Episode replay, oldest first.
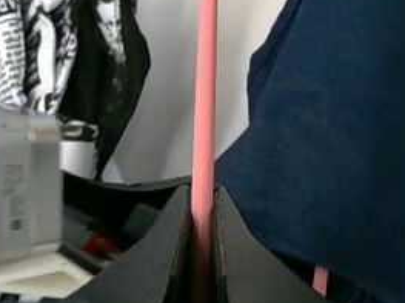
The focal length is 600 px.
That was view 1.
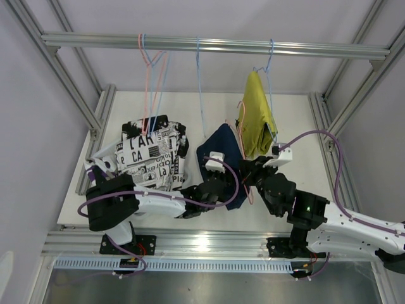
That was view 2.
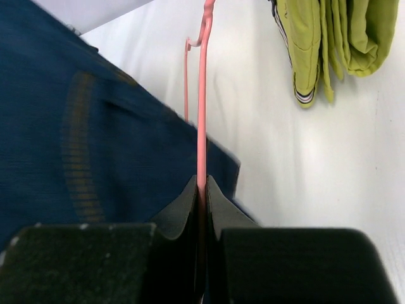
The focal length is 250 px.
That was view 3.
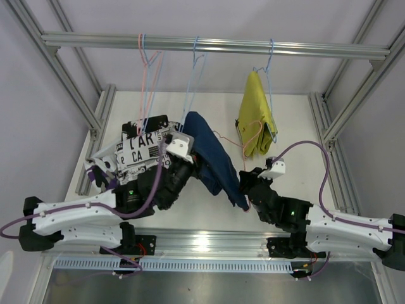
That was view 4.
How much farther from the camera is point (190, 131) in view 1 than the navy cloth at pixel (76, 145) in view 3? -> 361 millimetres.
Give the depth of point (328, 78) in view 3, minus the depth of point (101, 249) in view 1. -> 56 millimetres.
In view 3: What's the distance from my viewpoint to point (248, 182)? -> 330 millimetres.
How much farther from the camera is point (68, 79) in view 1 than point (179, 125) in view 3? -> 171 millimetres.
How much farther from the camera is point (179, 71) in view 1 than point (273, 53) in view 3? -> 172 millimetres.
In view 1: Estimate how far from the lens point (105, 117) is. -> 414 millimetres.
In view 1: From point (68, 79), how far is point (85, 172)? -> 65 millimetres.
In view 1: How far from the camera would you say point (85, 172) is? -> 376 millimetres.
